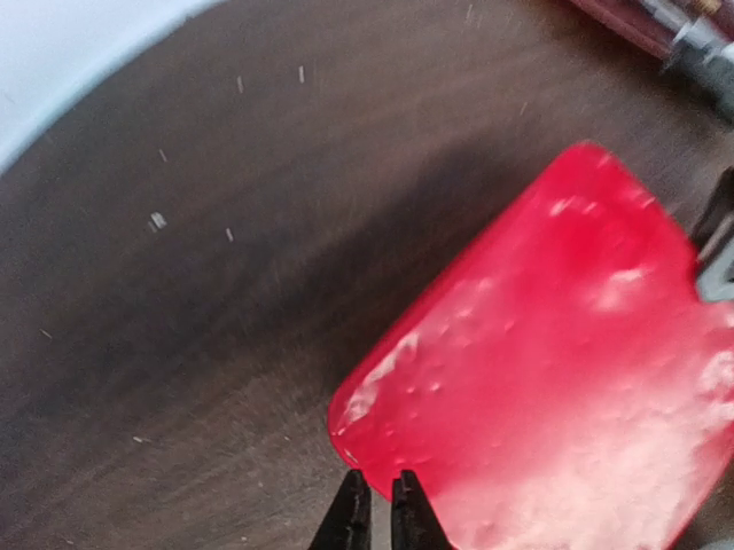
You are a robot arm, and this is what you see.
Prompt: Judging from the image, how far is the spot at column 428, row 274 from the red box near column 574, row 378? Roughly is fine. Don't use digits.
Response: One hundred one millimetres.

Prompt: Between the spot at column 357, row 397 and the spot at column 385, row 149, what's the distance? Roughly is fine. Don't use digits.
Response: One hundred fifty-four millimetres.

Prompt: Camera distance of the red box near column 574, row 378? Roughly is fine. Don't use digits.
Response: One hundred forty-five millimetres.

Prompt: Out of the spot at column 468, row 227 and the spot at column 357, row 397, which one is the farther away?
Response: The spot at column 468, row 227.

